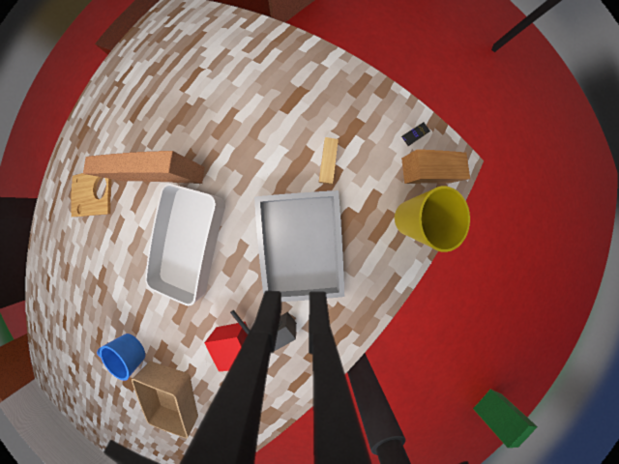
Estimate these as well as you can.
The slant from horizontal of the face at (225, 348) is 0°.
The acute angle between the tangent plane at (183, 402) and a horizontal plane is 89°.
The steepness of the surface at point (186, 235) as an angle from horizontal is 0°.
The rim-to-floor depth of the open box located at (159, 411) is 3 inches.
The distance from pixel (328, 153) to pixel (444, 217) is 8 inches.
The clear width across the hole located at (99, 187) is 2 inches.
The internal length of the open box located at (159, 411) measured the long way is 5 inches.
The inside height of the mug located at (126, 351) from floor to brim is 3 inches.
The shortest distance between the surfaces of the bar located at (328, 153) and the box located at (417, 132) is 4 inches.
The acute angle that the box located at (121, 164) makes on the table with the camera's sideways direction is 6°.
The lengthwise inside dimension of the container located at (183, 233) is 6 inches.
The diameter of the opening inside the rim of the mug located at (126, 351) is 3 inches.
